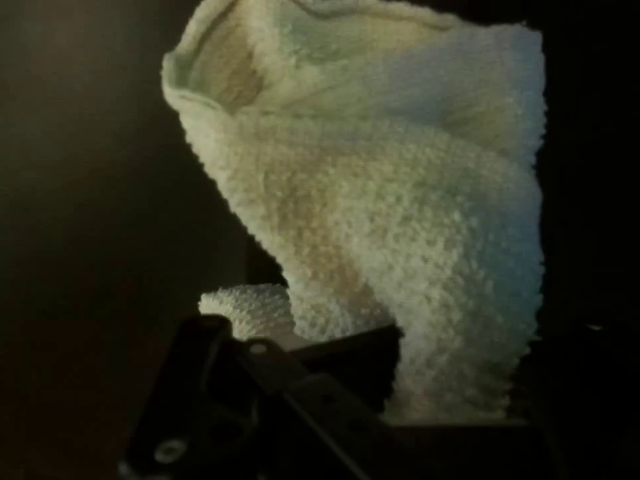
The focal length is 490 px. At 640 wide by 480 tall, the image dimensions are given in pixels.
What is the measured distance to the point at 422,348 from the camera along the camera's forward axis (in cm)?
12.5

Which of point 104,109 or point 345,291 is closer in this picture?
point 345,291

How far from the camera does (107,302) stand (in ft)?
1.04

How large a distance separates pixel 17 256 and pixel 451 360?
11.66 inches

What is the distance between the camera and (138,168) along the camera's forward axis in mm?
264

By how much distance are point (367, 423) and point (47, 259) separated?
288 millimetres

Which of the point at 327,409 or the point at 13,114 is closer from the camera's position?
the point at 327,409

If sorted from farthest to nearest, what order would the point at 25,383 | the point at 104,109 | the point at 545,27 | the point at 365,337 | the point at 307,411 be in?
the point at 25,383
the point at 104,109
the point at 545,27
the point at 365,337
the point at 307,411

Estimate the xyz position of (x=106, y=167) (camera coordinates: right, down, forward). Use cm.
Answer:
(-11.8, -4.0, 26.7)

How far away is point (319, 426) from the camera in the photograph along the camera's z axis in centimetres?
8.4

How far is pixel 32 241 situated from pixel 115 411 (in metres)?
0.15

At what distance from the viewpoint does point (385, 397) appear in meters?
0.13

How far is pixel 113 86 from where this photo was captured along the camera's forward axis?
24.3 cm

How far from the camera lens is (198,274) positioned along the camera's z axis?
0.958 ft

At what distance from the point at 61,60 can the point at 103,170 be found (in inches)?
2.30

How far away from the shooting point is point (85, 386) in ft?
1.20

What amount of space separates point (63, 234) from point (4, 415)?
0.21 metres

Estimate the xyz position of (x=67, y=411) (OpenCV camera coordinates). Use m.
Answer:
(-0.203, 0.138, 0.387)

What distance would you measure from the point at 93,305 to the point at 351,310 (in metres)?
0.24

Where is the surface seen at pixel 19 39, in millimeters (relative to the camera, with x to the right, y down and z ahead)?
(-149, -99, 240)

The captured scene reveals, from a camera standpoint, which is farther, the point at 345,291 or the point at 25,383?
the point at 25,383

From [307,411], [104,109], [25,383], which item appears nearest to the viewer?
[307,411]

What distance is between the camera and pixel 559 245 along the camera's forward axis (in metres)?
0.24
